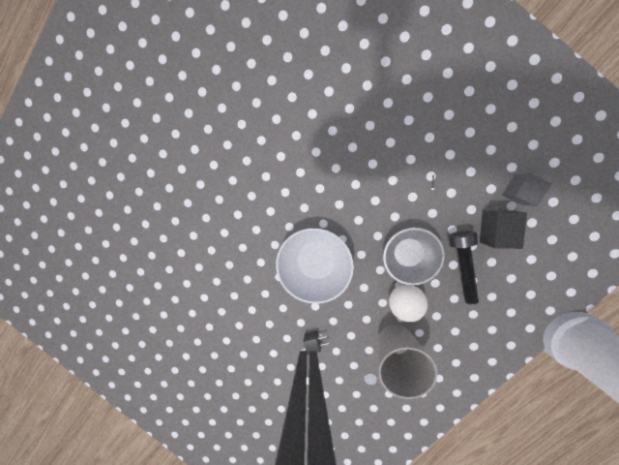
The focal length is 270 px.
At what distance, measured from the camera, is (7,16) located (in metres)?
1.239

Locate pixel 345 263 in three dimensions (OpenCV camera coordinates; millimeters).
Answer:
(58, 51, 434)

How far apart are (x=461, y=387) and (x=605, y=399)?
1.402m

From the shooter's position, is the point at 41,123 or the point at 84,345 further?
the point at 84,345

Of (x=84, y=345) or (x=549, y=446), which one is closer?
(x=84, y=345)

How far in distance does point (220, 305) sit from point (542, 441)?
1730 millimetres

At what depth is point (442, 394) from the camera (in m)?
0.474

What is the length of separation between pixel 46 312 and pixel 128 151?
0.374 m

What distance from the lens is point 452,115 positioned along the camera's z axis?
0.401m

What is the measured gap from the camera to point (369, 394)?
0.490 m

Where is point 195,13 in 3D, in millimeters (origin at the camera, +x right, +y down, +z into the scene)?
(-176, -339, 417)

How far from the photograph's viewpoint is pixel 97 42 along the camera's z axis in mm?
441

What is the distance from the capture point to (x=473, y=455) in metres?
1.337

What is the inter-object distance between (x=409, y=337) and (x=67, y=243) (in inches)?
24.94

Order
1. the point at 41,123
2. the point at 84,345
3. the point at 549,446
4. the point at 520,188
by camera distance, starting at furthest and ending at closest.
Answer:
the point at 549,446 → the point at 84,345 → the point at 41,123 → the point at 520,188

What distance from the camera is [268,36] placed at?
411 mm

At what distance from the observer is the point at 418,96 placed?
402 millimetres
